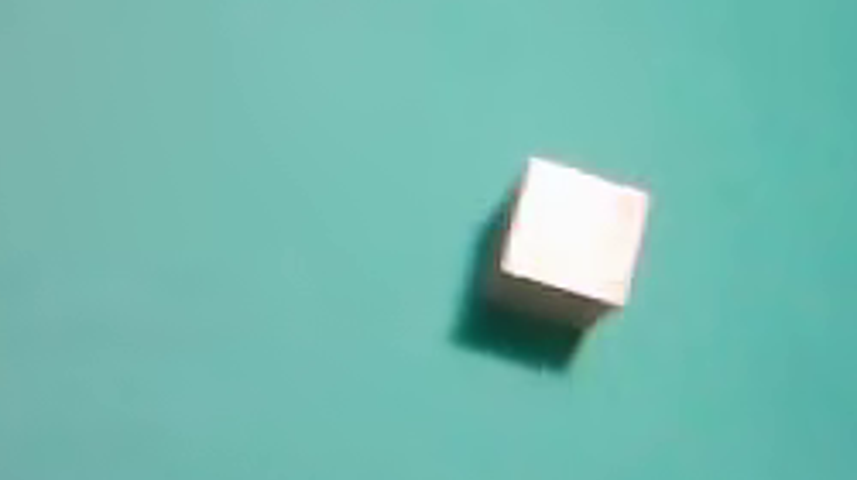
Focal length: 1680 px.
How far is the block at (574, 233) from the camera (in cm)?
41.2
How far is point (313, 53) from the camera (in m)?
0.419
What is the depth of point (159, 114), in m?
0.403
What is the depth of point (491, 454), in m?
0.408
